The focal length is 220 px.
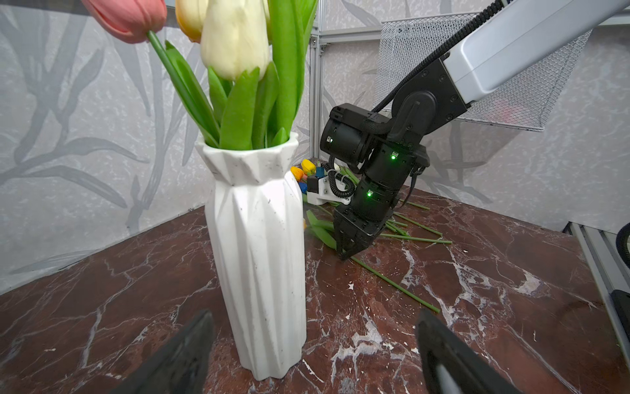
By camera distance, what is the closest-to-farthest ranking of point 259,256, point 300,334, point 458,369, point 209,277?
point 458,369 → point 259,256 → point 300,334 → point 209,277

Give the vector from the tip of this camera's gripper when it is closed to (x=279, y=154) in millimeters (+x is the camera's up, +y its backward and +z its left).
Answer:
(76, -46, 21)

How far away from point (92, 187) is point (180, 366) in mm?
501

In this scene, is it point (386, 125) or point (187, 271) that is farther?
point (187, 271)

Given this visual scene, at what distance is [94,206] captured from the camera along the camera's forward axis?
0.415 m

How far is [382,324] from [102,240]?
1.768ft

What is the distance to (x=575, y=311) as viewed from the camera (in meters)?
0.321

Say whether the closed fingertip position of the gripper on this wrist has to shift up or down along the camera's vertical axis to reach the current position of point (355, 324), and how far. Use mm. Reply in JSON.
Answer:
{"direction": "down", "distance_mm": 111}

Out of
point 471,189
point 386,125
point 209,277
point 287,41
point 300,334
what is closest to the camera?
point 287,41

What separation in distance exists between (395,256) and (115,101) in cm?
57.7

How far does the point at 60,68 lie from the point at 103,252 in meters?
0.287

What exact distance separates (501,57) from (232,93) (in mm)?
247

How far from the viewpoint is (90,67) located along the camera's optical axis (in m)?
0.365

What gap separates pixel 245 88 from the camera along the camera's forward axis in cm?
11.7

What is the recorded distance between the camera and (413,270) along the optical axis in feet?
1.247

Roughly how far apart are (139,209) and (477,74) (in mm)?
613

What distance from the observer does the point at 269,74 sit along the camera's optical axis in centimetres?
12.6

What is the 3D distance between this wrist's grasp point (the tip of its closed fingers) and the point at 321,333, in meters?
0.226

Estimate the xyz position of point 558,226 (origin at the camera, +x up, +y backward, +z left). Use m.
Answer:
(-0.068, -0.524, -0.583)

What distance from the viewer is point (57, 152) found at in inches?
14.23

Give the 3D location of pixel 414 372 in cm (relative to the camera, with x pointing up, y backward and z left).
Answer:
(-18.9, -25.3, -11.6)

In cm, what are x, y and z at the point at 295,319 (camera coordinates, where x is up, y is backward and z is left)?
(-11.0, -21.1, 1.8)

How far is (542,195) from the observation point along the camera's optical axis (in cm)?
52.3

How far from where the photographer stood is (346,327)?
29.5 cm

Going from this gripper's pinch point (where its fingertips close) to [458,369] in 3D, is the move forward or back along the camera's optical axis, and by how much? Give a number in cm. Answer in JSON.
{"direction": "back", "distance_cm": 2.8}

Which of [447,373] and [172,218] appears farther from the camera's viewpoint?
[172,218]

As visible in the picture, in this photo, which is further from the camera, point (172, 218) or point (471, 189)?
point (471, 189)
